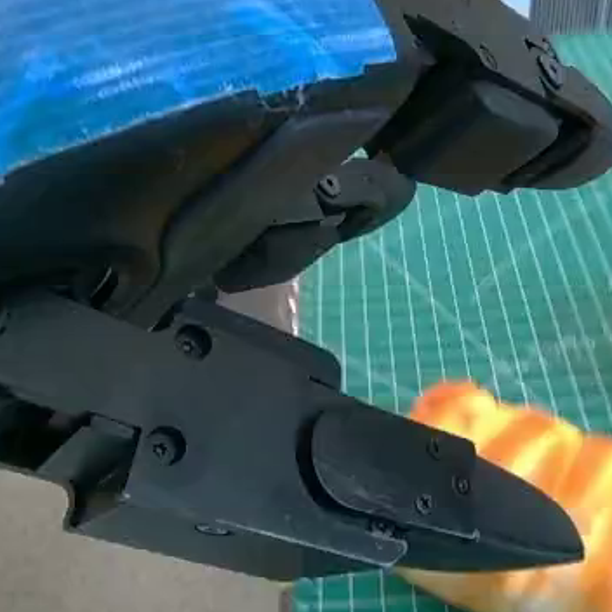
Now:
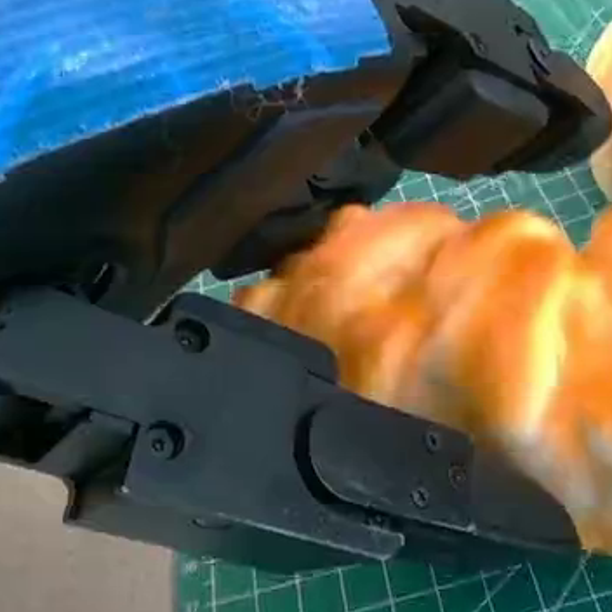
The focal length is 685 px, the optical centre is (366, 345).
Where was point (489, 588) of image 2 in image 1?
out of view
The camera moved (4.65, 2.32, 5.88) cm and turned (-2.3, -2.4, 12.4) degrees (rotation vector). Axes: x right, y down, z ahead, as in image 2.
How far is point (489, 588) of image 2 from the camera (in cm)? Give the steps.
Match in image 1: out of view, so can't triangulate
Depth by eye ≈ 13.5 cm
